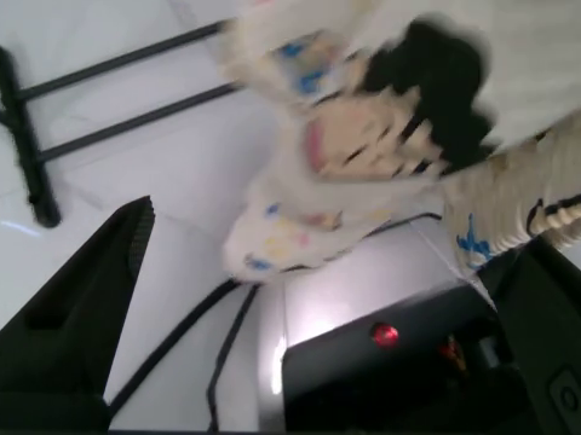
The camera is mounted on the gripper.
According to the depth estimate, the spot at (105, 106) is 79.0 cm from the camera.
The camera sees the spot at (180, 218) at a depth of 75.2 cm.
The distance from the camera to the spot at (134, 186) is 75.9 cm.
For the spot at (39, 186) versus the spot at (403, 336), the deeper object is the spot at (39, 186).
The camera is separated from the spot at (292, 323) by 48.0 cm.
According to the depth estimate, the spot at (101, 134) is 77.0 cm from the camera.
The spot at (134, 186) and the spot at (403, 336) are 55.7 cm apart.
